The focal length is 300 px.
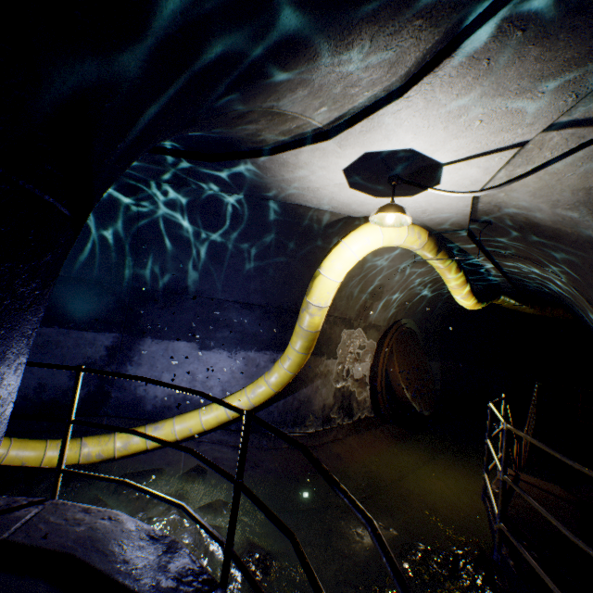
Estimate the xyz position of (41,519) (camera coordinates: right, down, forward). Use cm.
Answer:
(-219, 191, 255)

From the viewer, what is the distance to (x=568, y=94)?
2.01 m

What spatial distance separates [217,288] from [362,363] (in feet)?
13.9

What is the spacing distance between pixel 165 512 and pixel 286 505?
179cm

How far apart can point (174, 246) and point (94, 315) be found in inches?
79.8

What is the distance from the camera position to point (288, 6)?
129 centimetres

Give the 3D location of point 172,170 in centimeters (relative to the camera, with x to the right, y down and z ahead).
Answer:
(-164, -168, 394)

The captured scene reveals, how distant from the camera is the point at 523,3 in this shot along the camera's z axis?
5.01ft

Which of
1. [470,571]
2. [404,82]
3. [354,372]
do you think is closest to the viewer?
[404,82]

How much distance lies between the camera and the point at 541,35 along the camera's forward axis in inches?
65.7

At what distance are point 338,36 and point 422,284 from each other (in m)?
7.17

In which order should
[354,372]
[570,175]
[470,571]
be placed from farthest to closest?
[354,372] > [470,571] > [570,175]

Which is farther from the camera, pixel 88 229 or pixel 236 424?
pixel 236 424

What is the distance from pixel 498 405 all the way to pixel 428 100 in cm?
1404

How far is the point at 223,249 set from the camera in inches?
220

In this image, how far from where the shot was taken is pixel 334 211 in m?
4.58

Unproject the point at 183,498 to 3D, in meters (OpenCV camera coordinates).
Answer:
(-1.64, 2.94, 4.32)

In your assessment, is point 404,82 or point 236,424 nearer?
point 404,82

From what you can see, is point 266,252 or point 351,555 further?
point 266,252

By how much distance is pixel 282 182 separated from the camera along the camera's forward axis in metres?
3.87

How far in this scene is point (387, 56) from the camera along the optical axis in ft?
6.40

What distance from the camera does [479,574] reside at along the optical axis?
3.57m

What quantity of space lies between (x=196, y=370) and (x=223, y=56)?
554cm
